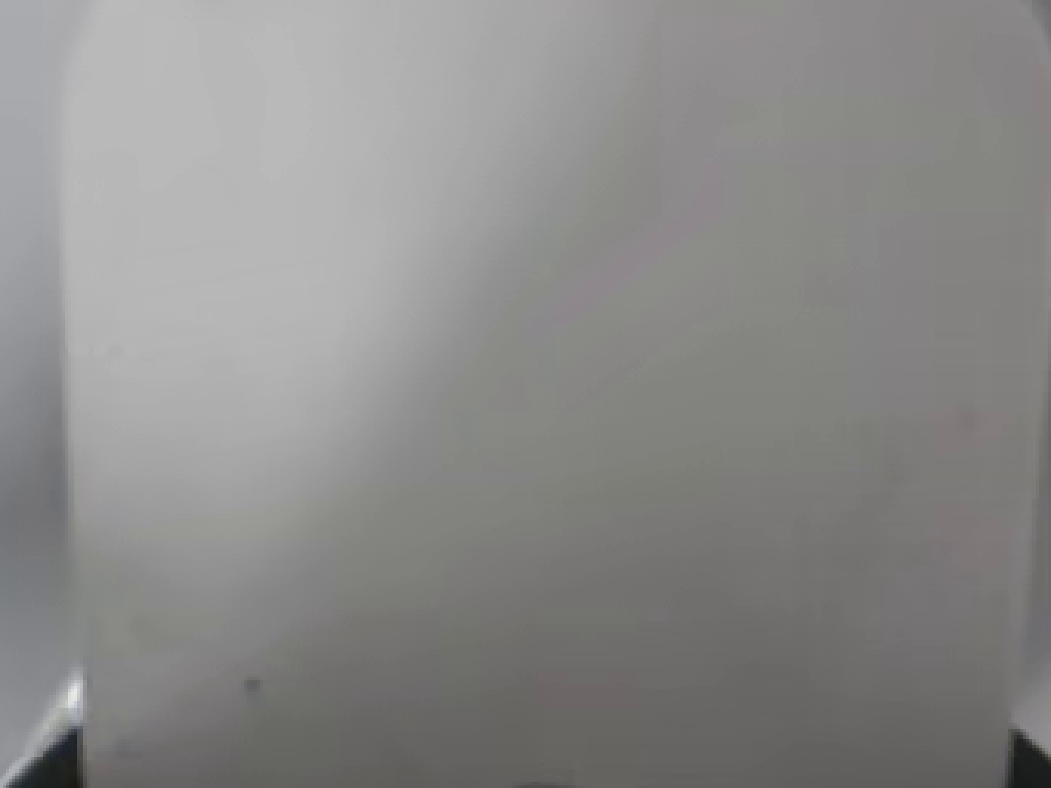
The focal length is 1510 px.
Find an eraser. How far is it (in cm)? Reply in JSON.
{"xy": [539, 437], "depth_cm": 9.4}
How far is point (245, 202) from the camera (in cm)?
9.1
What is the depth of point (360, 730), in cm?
9.7
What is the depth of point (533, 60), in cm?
8.9
